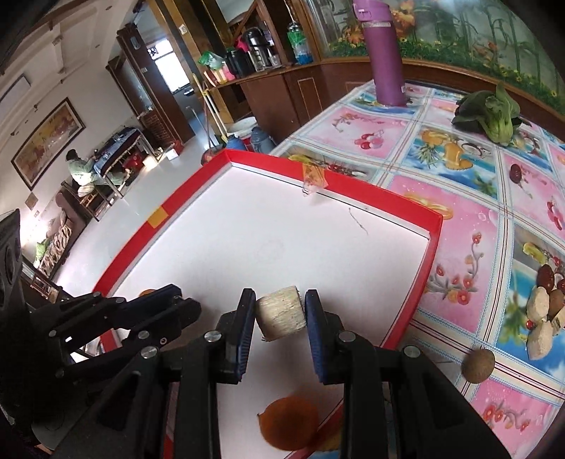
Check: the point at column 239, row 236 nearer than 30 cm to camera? Yep.
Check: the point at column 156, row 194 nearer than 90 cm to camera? Nope.
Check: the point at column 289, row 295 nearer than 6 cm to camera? Nope.
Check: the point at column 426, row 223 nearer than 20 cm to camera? Yep.
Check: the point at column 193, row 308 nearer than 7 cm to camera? Nope.
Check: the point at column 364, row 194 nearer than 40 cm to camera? Yep.
